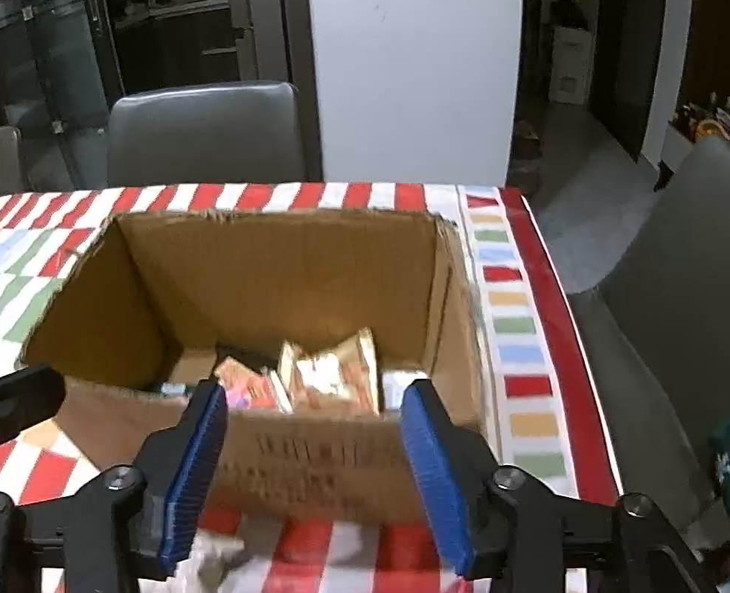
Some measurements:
point (30, 136) observed depth = 150 cm
camera proximity the open cardboard box seen at (330, 458) vs point (148, 18) = the open cardboard box seen at (330, 458)
point (353, 56) behind point (349, 425) (depth) = 100 cm
point (76, 188) observed depth = 166 cm
